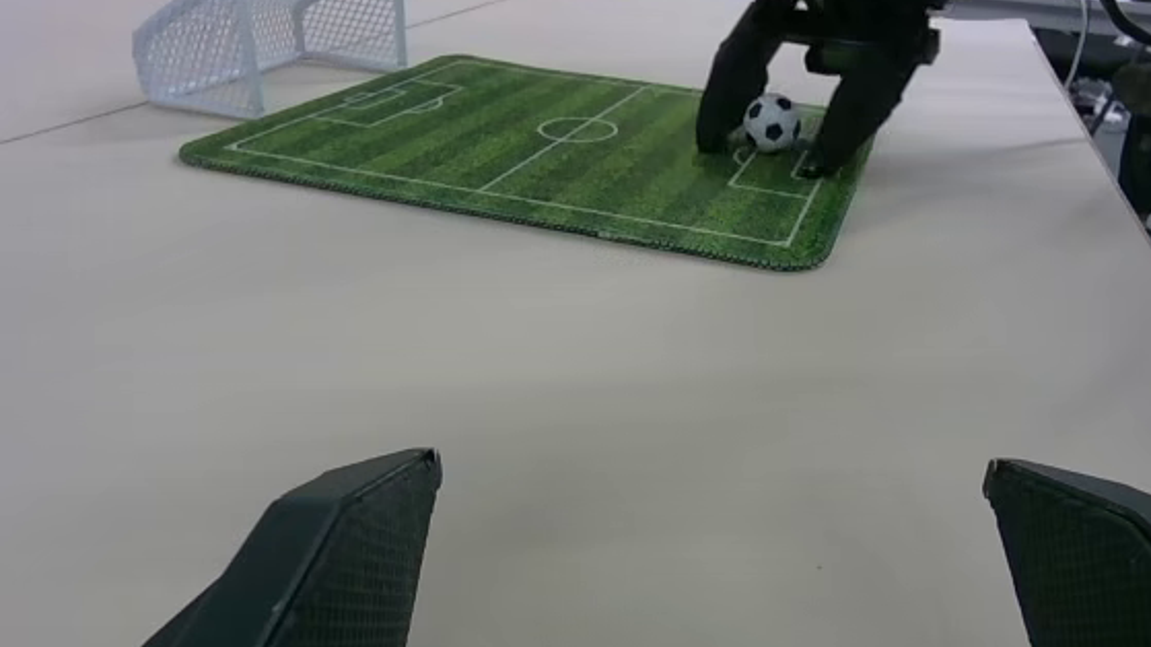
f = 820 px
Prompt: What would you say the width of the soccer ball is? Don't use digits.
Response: two centimetres

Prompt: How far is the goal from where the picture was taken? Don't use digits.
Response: thirty-seven centimetres

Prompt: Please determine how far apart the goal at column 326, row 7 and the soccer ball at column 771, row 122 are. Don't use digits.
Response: twenty-two centimetres

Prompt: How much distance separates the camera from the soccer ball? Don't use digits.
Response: thirty-one centimetres

